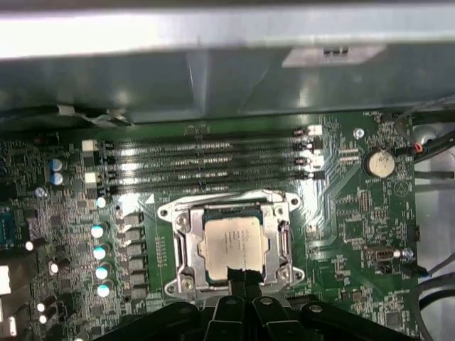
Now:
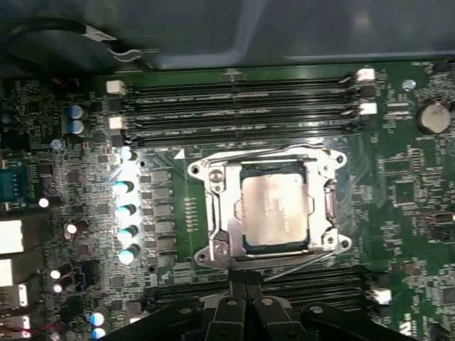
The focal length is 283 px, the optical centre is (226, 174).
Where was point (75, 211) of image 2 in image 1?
[58, 250]
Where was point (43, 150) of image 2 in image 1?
[28, 197]
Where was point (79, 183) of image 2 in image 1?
[61, 225]
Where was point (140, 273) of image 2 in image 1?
[116, 302]
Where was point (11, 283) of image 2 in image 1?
[1, 320]
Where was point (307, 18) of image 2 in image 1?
[251, 98]
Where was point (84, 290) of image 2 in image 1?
[66, 319]
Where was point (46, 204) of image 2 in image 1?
[31, 248]
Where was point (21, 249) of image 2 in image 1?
[9, 291]
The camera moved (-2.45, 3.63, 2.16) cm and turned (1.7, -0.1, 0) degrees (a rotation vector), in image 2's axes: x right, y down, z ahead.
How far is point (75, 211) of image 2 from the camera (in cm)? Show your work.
Same point in image 1: (58, 250)
Lens distortion: small
Corrected for the turn = (58, 250) rotated by (-1.7, 0.1, 0) degrees = (57, 259)
Parallax in y = 259 - 211 = 48 px
Pixels from centre = 259 - 174 = 85 px
Depth = (focal length · move down - pixels from centre · move ahead) / parallax = (283 · 3.63 - 85 · 2.16) / 48 = (1027.29 - 183.6) / 48 = 843.69 / 48 = 17.6 cm
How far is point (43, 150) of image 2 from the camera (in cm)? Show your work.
Same point in image 1: (28, 197)
Lens distortion: small
Corrected for the turn = (28, 197) rotated by (-1.7, 0.1, 0) degrees = (28, 205)
Parallax in y = 205 - 150 = 55 px
Pixels from centre = 205 - 174 = 31 px
Depth = (focal length · move down - pixels from centre · move ahead) / parallax = (283 · 3.63 - 31 · 2.16) / 55 = (1027.29 - 66.96) / 55 = 960.33 / 55 = 17.5 cm
